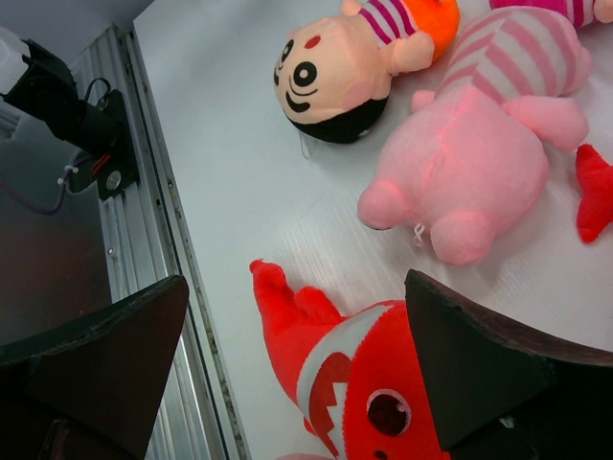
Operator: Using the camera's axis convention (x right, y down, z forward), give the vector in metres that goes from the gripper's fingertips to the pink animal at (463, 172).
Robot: 0.103, -0.057, 0.088
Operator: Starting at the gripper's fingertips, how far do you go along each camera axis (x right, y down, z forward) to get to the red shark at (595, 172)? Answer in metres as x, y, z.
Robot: 0.196, -0.059, 0.100
